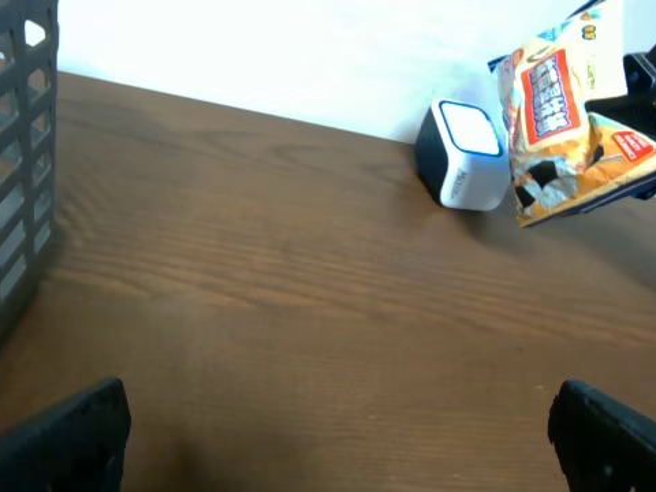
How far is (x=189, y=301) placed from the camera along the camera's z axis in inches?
12.16

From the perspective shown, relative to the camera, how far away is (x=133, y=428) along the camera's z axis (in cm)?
23.3

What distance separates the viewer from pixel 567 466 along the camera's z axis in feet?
0.286

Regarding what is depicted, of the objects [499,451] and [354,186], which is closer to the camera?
[499,451]

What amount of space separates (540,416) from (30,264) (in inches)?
13.63

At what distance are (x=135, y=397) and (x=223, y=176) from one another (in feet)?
0.806

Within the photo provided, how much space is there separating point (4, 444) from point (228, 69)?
0.542m

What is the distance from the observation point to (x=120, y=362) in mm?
261

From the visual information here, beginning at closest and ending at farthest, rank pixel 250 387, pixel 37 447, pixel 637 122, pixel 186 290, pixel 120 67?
pixel 37 447
pixel 250 387
pixel 186 290
pixel 637 122
pixel 120 67

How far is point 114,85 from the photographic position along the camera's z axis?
0.534m

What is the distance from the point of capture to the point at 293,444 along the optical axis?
0.815 ft

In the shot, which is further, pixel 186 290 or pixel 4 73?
pixel 186 290

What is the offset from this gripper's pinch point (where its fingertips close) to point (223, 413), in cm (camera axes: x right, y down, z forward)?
(-6.0, 6.1, 15.7)

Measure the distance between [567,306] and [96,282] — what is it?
1.339ft

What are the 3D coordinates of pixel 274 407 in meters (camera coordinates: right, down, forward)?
(-0.032, 0.096, 0.263)

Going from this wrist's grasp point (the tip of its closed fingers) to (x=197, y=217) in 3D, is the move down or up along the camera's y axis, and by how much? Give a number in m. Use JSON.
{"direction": "up", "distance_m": 0.058}

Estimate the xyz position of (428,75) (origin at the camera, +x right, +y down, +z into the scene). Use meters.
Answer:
(0.130, -0.220, 0.571)

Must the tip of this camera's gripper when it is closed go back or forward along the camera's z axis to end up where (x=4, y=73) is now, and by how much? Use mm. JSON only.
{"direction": "forward", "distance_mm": 84}

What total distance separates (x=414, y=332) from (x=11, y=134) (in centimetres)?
27.8

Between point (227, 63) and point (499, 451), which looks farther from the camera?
point (227, 63)

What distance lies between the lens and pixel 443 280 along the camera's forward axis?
1.318 feet

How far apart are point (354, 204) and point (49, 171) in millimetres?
283

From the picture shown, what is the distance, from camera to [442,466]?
26.1cm

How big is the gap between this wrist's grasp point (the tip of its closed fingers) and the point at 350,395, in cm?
19.9

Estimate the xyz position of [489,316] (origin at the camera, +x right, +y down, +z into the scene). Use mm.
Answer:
(140, 61, 381)

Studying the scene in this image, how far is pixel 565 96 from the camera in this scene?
1.222ft

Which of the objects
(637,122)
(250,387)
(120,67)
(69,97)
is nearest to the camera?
(250,387)
